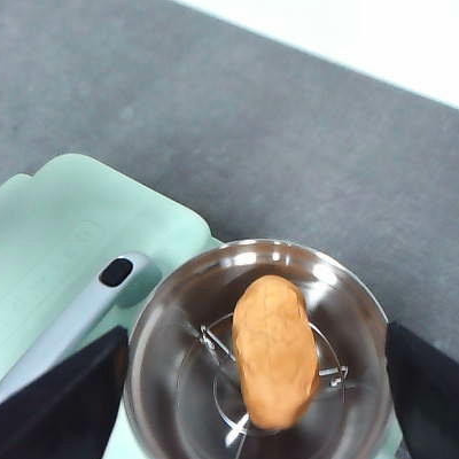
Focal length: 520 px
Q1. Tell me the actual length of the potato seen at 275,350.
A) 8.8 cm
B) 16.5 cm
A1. A

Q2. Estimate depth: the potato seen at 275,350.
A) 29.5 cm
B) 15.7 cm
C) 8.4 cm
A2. A

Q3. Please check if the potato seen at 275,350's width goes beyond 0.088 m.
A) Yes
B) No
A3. B

